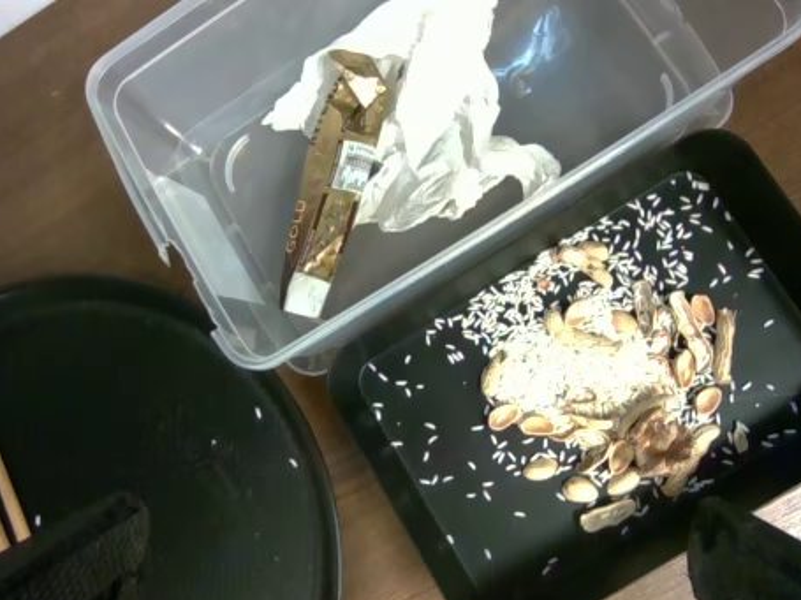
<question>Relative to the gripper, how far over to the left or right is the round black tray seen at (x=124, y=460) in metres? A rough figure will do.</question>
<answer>Estimate: 0.19 meters left.</answer>
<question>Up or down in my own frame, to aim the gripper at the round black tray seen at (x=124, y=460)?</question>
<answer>Move down.</answer>
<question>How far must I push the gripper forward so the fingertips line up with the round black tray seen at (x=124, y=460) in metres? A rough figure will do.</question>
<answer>0.23 meters forward.</answer>
